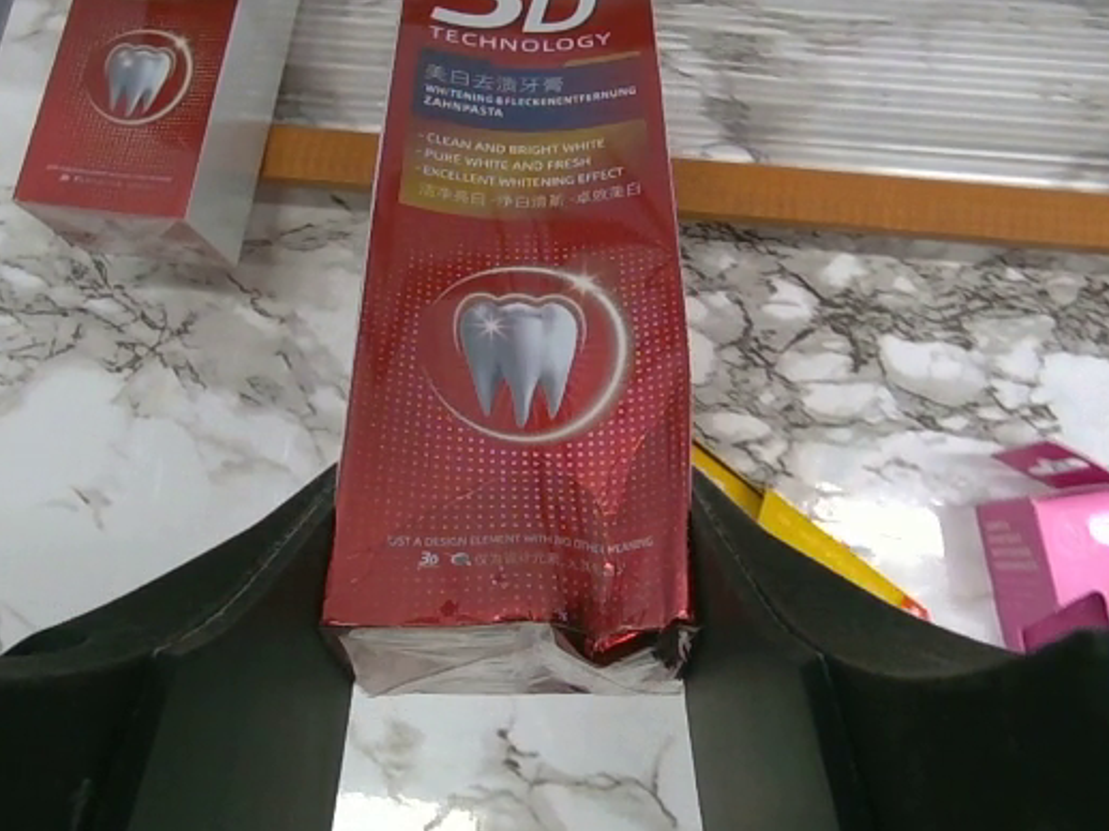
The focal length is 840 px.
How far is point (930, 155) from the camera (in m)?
0.319
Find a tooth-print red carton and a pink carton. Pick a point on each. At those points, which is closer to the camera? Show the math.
Tooth-print red carton: at (512, 517), depth: about 11.9 cm
Pink carton: at (1065, 551), depth: about 25.4 cm
Depths: 11.9 < 25.4
Closer to the camera: tooth-print red carton
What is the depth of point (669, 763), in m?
0.279
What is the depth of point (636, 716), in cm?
28.2
